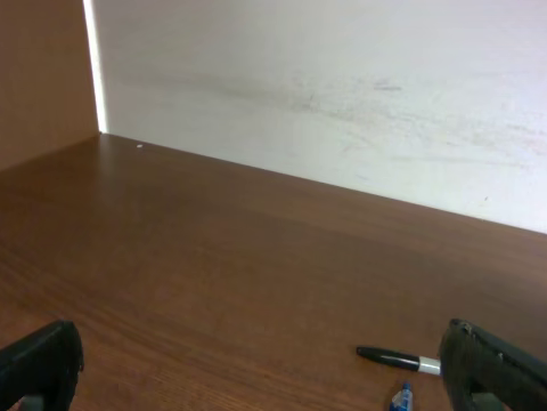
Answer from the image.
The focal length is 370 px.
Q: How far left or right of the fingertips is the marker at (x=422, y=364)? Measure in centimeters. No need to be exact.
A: 13 cm to the right to line up with the marker at (x=422, y=364).
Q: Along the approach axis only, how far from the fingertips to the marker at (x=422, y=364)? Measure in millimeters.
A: 147 mm ahead.
